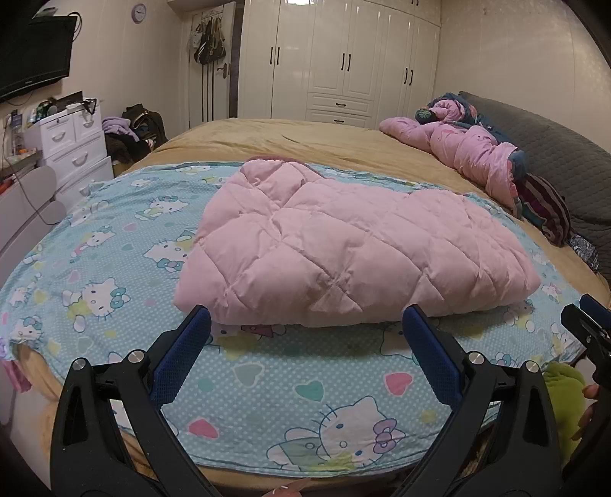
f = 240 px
Please report the distance between the lens and the point at (x=295, y=93). Use mm. Just the number.
=> 2277
Please report the distance between the lens and the point at (x=379, y=50). Use mm. Just the number.
=> 1956
Please report the distance between the lens and the point at (x=141, y=170). Use mm. Just the number.
=> 590
Please report the distance between the lens and the point at (x=473, y=340). Use mm. Just the number.
=> 249
Please report the distance between the lens and the point at (x=333, y=69). Use mm. Just the number.
=> 2121
Please report the distance between the lens and the point at (x=153, y=301). Use mm. Just the number.
=> 257
Estimate the distance from the camera to the point at (x=435, y=270). Use mm. Just the number.
=> 234
What is the Euclidean distance between the point at (x=141, y=170) and the point at (x=435, y=270)? Use mm. Just the number.
=> 802
